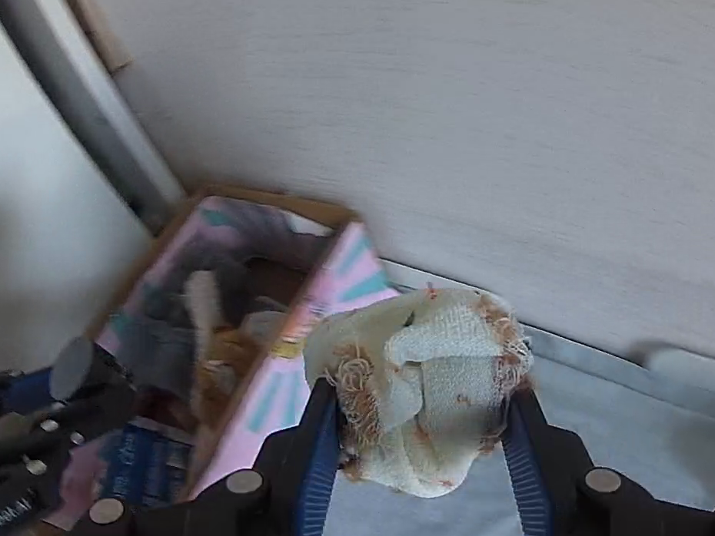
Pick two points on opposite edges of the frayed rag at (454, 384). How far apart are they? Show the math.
Physical size ≈ 4.6 cm
Opposite edges: (343, 418), (531, 362)
Size in pixels = √((531 − 343)² + (418 − 362)²) = 196 px
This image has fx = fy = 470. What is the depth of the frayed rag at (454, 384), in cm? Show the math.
Distance from the camera = focal length × physical size / size in pixels = 470 × 4.6 / 196 = 11.0 cm
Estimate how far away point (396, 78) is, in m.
0.206
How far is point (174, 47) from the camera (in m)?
0.262
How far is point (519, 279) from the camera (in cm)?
28.2
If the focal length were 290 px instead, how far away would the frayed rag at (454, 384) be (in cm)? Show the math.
Distance from the camera = focal length × physical size / size in pixels = 290 × 4.6 / 196 = 6.8 cm
